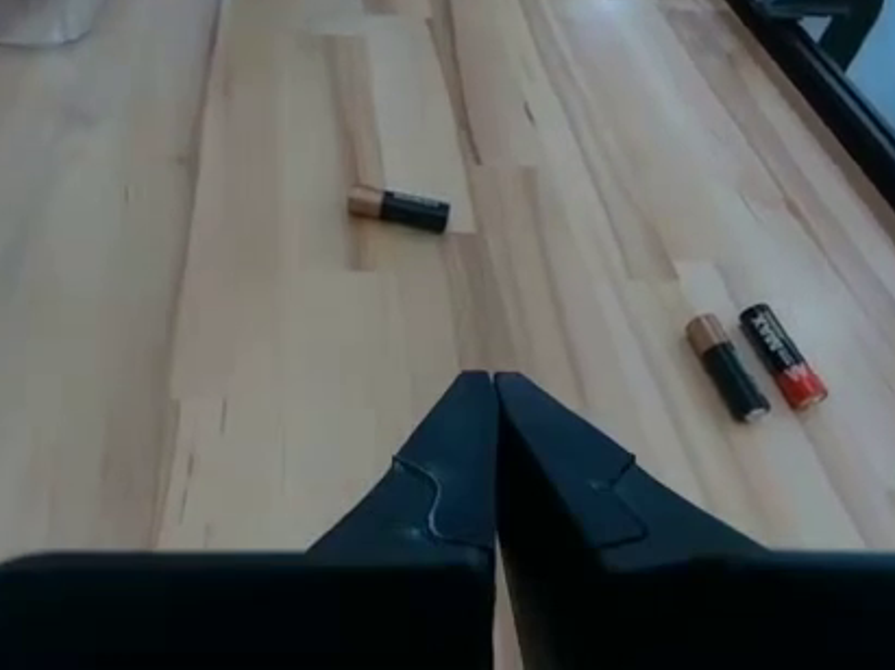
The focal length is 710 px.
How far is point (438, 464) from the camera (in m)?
0.075
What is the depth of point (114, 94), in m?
0.381
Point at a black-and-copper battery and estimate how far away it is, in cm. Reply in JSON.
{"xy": [710, 344], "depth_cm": 30.4}
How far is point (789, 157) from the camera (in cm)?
42.5
